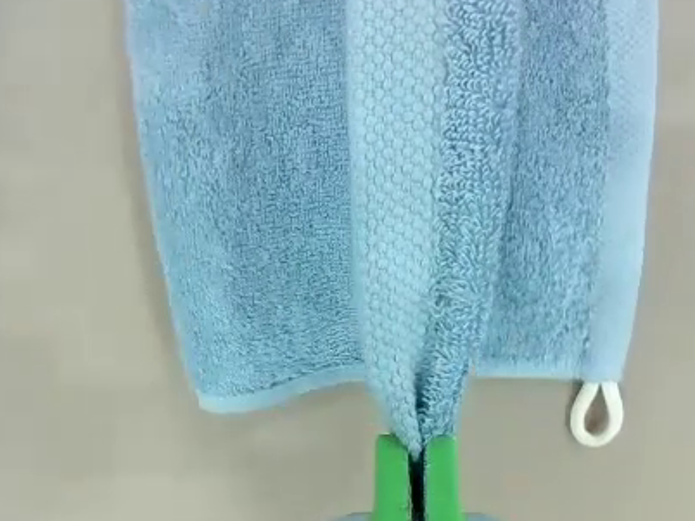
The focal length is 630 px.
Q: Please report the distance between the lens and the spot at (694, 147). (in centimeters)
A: around 20.1 centimeters
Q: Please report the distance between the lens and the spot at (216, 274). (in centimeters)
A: around 20.4 centimeters
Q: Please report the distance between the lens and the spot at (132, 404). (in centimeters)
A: around 23.2 centimeters
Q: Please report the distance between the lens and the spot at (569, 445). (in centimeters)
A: around 23.9 centimeters
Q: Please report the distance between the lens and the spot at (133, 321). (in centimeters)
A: around 22.1 centimeters
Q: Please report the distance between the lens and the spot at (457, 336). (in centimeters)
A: around 13.3 centimeters
